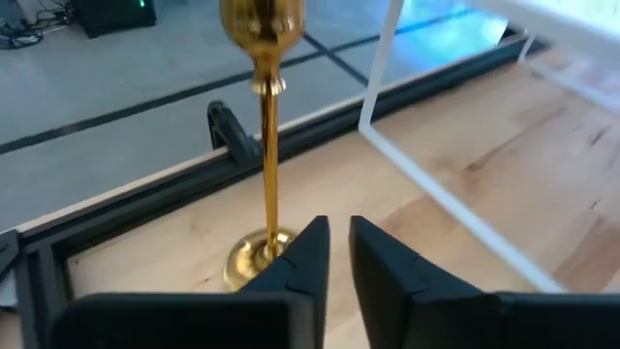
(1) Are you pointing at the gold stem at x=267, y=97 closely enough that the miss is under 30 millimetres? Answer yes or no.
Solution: no
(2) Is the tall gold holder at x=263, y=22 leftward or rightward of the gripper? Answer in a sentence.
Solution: To reach the tall gold holder at x=263, y=22, the hand has to go left.
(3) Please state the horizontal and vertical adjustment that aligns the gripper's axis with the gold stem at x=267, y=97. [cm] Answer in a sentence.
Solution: The gripper should go 2.6 centimetres to the left and 4.4 centimetres up.
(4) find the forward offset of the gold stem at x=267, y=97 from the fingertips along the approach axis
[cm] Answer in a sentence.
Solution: The gripper's remaining advance to be level with the gold stem at x=267, y=97 is 1.6 centimetres.
